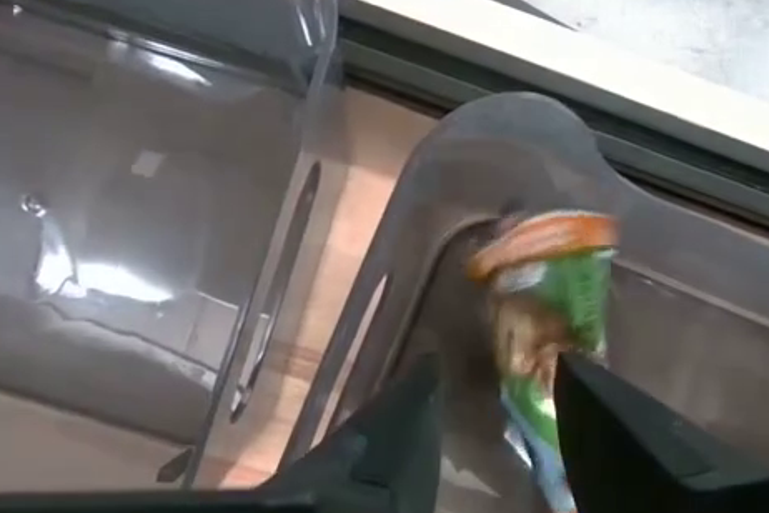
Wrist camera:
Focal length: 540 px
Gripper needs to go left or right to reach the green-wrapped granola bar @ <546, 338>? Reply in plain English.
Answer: The green-wrapped granola bar @ <546, 338>? right.
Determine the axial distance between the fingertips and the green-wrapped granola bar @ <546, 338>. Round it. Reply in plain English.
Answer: Close to 3 centimetres.
